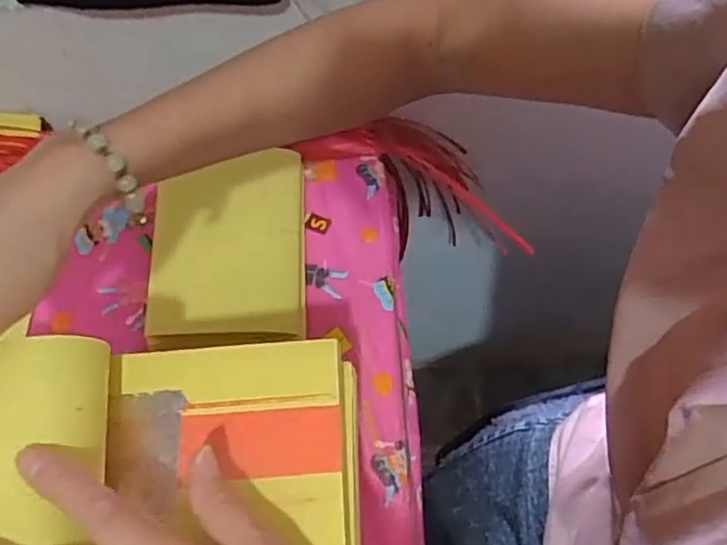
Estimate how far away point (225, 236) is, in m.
0.512
